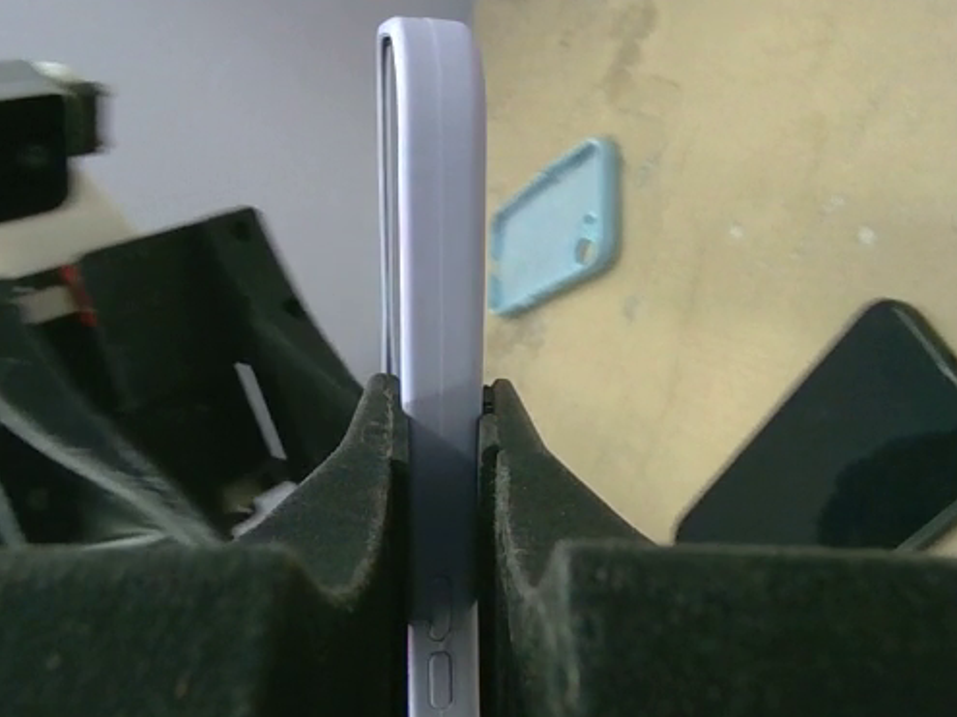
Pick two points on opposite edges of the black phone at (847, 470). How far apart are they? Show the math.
True size ≈ 6.9 cm
Endpoints: (778, 410), (929, 542)
Size in the image = sqrt((929 - 778)^2 + (542 - 410)^2) = 201 px
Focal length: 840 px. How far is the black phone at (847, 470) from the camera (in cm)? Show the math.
Distance from the camera = focal length * true size / size in the image = 840 * 6.9 / 201 = 28.8 cm
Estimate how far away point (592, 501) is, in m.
0.091
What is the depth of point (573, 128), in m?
0.512
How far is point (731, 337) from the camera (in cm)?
35.1
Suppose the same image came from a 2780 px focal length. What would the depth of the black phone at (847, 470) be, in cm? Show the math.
Distance from the camera = focal length * true size / size in the image = 2780 * 6.9 / 201 = 95.4 cm
